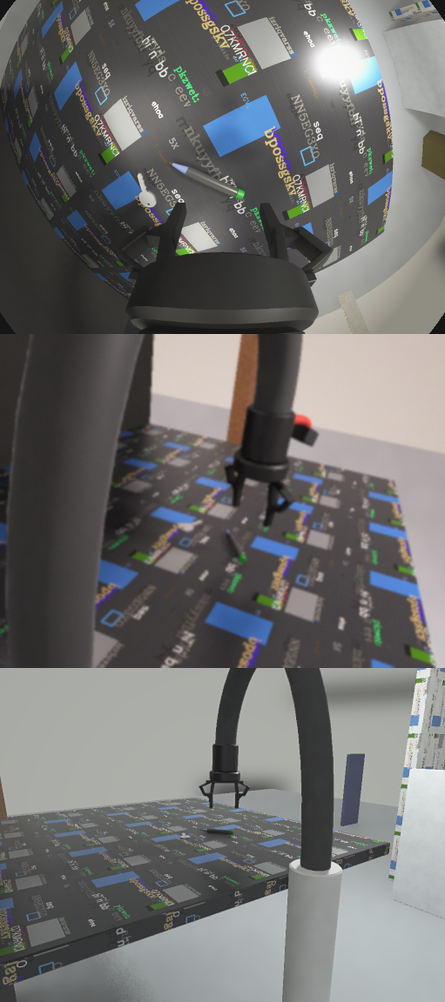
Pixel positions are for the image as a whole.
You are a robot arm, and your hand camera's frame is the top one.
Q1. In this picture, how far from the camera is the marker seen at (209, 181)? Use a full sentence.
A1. The distance between the lens and the marker seen at (209, 181) is 18.2 cm.

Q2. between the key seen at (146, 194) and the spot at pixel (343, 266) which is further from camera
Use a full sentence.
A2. Comparing how far the key seen at (146, 194) and the spot at pixel (343, 266) are from the camera, the farther is the spot at pixel (343, 266).

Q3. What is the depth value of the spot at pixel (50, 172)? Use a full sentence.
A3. The distance between the lens and the spot at pixel (50, 172) is 20.4 cm.

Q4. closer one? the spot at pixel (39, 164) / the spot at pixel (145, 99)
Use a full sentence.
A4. Of the spot at pixel (39, 164) and the spot at pixel (145, 99), nearest the camera position is the spot at pixel (145, 99).

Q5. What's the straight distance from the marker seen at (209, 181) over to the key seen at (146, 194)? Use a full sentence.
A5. The marker seen at (209, 181) and the key seen at (146, 194) sit about 9.1 cm from each other.

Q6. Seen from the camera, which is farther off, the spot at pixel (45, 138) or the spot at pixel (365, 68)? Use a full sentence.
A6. Of the spot at pixel (45, 138) and the spot at pixel (365, 68), the camera is farther from the spot at pixel (45, 138).

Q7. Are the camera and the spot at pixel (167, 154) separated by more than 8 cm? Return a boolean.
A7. true

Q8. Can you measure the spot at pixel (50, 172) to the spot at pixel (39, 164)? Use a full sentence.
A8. distance from the spot at pixel (50, 172) to the spot at pixel (39, 164) is roughly 5.4 cm

